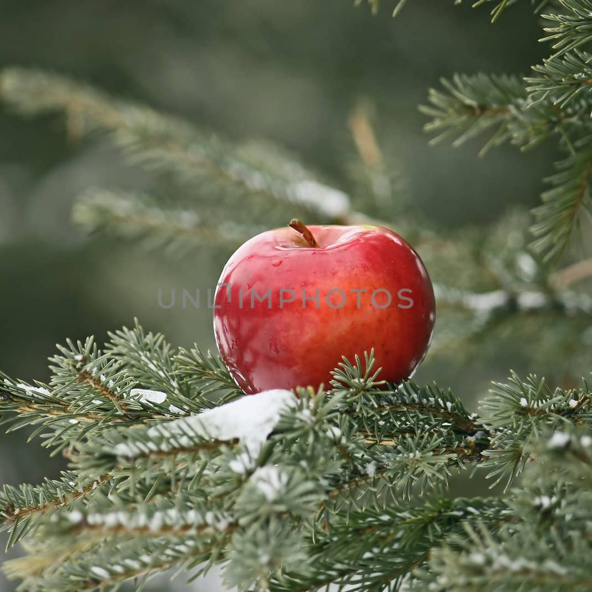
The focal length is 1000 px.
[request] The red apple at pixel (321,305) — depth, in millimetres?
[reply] Close to 317 millimetres.
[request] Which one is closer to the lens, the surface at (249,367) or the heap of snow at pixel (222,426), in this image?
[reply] It looks like the heap of snow at pixel (222,426) is nearer.
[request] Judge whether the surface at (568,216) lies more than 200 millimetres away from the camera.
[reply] yes
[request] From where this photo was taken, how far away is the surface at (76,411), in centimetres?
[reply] The depth is 29.9 centimetres.
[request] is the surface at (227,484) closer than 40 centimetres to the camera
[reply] yes
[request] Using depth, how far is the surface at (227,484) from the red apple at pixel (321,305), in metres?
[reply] Looks like 0.080 metres.
